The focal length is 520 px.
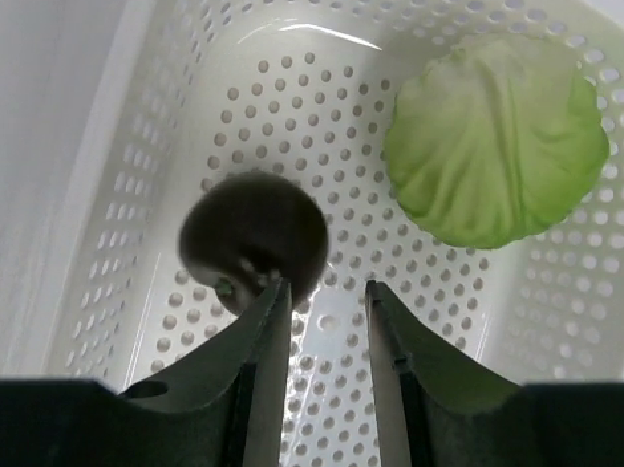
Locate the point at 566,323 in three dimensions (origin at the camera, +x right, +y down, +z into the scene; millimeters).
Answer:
(128, 45, 254)

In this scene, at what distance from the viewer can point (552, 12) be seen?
212 mm

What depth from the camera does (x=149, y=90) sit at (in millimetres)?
197

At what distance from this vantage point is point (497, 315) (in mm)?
295

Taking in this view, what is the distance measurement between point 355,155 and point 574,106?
110 millimetres

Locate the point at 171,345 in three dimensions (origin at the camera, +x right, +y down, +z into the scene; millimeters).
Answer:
(-71, 57, 267)

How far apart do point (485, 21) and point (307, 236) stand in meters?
0.13

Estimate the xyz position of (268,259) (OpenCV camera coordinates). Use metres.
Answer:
(-0.017, 0.010, 0.207)

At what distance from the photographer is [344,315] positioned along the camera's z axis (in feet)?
0.92

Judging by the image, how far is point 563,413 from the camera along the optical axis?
32 millimetres

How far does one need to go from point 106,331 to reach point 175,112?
10.4 centimetres

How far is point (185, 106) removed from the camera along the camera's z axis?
0.25 meters

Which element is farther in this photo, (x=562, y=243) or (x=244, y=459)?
(x=562, y=243)

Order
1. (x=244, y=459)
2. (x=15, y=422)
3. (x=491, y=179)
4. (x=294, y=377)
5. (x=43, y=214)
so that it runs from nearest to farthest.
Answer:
(x=15, y=422) → (x=244, y=459) → (x=491, y=179) → (x=43, y=214) → (x=294, y=377)

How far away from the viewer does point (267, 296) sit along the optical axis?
131 millimetres

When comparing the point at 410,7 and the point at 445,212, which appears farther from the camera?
the point at 410,7

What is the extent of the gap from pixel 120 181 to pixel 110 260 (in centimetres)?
3.7

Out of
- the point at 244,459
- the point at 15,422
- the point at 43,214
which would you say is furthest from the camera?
the point at 43,214

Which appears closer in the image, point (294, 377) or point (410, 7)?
point (410, 7)

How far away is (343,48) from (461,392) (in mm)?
229

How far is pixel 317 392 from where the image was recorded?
282 millimetres

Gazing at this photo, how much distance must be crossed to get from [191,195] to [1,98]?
0.10 m

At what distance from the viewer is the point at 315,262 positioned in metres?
0.22
